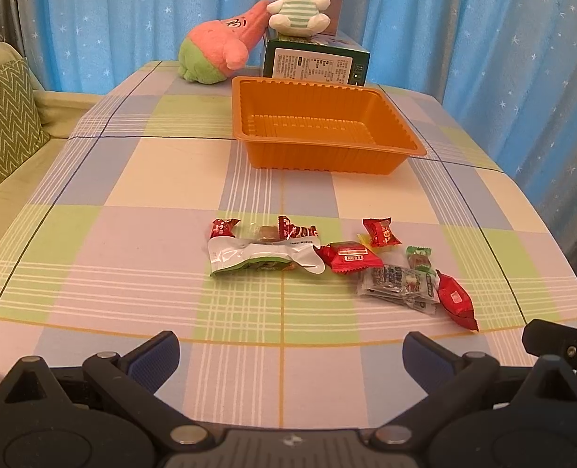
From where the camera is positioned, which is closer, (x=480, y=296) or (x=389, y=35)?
(x=480, y=296)

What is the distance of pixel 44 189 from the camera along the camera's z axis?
0.40 meters

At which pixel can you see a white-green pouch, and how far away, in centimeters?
(264,258), 33.4 centimeters

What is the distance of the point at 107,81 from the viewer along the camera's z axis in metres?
1.14

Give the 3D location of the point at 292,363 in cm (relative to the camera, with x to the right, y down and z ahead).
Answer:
(0.3, 10.9, 28.1)

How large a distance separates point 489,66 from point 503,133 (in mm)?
214

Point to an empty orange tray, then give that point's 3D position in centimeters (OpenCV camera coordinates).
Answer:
[325, 150], at (4.8, -11.1, 45.7)

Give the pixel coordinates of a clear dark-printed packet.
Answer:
(400, 286)

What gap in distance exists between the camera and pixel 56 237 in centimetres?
34.2

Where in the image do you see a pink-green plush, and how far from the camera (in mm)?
(219,49), 636 mm

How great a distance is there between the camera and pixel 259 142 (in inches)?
16.60

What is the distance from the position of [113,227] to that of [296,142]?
0.800 feet

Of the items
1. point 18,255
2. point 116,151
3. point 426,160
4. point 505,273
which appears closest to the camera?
point 18,255

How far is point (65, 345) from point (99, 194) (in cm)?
21.6

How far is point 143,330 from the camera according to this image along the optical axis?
0.28m

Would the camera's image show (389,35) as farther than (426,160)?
Yes

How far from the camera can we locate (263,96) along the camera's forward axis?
0.57 meters

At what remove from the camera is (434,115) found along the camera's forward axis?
0.76 m

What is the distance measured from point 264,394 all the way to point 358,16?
2.925 ft

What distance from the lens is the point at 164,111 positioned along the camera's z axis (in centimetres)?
58.3

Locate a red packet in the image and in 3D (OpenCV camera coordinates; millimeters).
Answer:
(350,255), at (59, 20, 329)

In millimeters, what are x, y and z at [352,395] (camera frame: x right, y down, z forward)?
(53, 134, 265)

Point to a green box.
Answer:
(317, 63)
